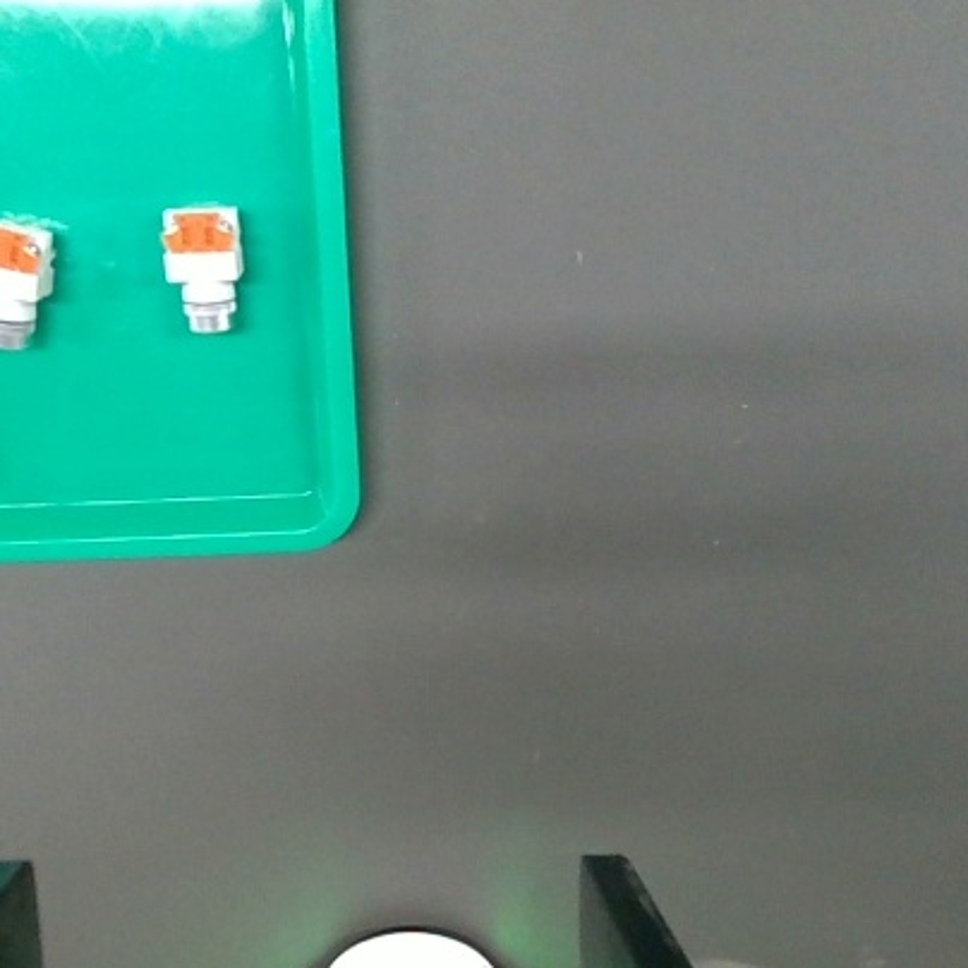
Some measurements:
**How far is the green tray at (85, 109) displaced sideways from the gripper fingers?
(A) 0.137 meters to the right (B) 0.137 meters to the left**
B

**What's the approach distance from the fingertips to the green tray?
(A) 0.332 meters (B) 0.215 meters (C) 0.515 meters**
A

**Determine, in the wrist camera frame, whether the TCP must shift up or down to point straight at the green tray.
(A) down (B) up**
B

